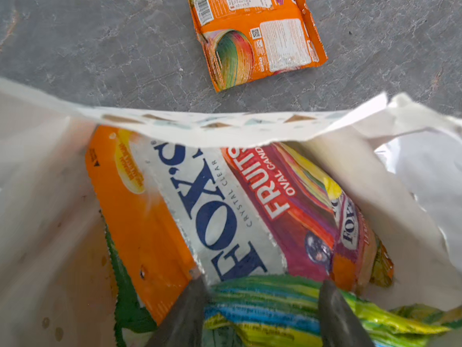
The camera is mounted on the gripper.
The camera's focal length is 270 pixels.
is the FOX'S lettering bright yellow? no, it's dark blue
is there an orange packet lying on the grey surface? yes, there is
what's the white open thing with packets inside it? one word bag
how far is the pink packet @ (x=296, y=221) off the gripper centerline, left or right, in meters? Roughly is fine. right: 0.02
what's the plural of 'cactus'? cacti or cactuses
